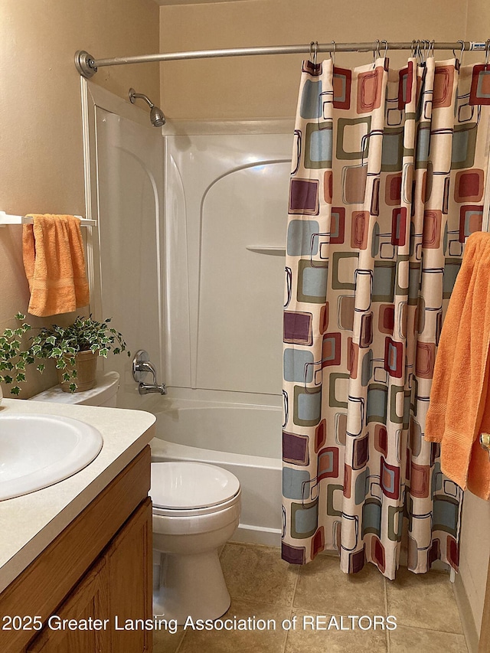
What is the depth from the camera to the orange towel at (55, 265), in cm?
188.8
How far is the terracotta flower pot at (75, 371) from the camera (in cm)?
197.1
